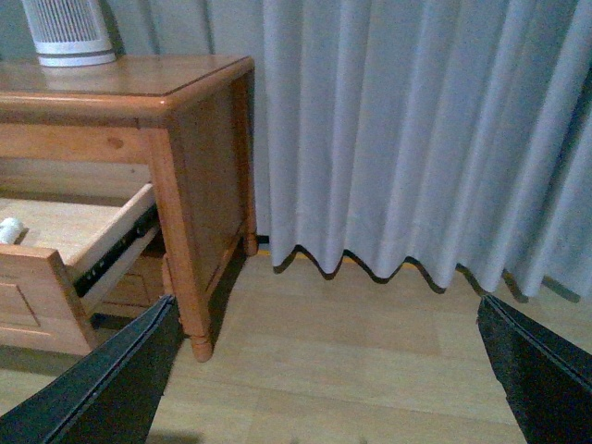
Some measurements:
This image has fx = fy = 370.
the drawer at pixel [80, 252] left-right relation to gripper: left
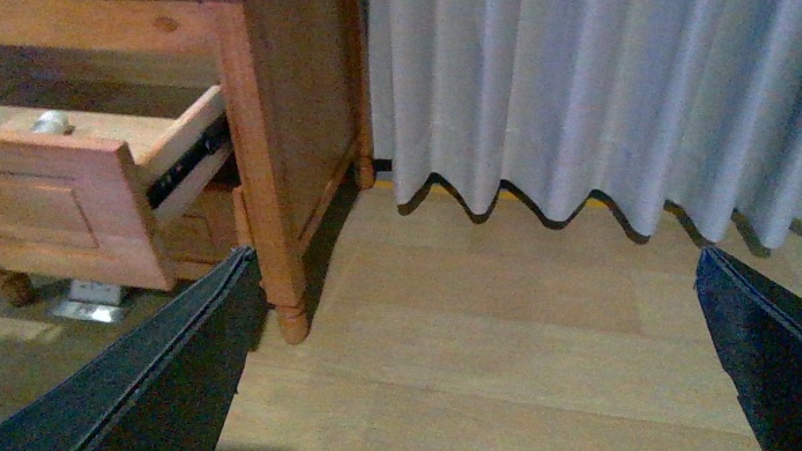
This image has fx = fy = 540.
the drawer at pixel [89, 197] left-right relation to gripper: left
